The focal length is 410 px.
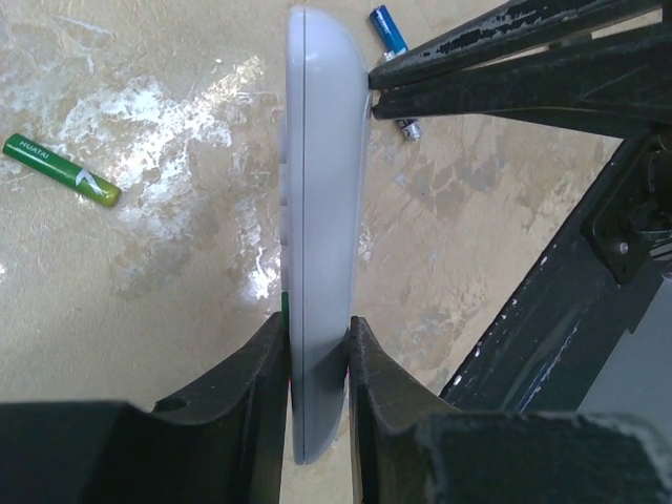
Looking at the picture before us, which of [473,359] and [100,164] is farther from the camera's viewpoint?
[473,359]

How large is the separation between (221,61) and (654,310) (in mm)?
405

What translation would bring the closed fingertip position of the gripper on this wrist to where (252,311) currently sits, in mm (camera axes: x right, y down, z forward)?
(-39, 5, 66)

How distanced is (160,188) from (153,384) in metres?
0.093

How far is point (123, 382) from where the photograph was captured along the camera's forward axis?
0.188 m

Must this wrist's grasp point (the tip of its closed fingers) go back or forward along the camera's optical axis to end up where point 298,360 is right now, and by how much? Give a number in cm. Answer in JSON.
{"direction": "back", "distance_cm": 3.1}

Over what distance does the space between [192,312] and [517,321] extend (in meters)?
0.222

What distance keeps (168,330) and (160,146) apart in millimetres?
87

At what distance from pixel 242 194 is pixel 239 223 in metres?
0.015

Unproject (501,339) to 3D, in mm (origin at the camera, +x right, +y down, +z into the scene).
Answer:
(112, 60, 289)

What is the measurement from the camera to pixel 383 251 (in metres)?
0.248

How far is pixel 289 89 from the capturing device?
0.081 metres

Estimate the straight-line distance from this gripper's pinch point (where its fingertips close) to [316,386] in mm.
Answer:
29

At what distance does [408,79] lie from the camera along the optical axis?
0.297 ft

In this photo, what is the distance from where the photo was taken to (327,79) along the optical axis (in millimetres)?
81

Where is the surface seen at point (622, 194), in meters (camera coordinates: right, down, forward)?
(0.228, -0.049, 0.331)

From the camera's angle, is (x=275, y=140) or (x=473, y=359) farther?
(x=473, y=359)

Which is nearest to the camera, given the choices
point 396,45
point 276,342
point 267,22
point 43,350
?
point 276,342

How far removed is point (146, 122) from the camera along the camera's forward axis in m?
0.189

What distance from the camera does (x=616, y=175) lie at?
338 mm

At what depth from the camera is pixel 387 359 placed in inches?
3.92

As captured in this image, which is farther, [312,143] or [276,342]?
[276,342]

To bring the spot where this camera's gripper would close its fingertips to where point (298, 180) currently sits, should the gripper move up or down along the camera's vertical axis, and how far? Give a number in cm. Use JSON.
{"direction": "up", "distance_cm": 4.1}

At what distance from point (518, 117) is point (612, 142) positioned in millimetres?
303

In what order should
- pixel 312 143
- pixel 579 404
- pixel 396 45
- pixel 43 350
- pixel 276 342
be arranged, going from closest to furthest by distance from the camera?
pixel 312 143 → pixel 276 342 → pixel 43 350 → pixel 396 45 → pixel 579 404

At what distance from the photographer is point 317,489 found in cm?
23.3

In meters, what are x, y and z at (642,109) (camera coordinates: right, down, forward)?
(0.052, -0.025, 0.070)
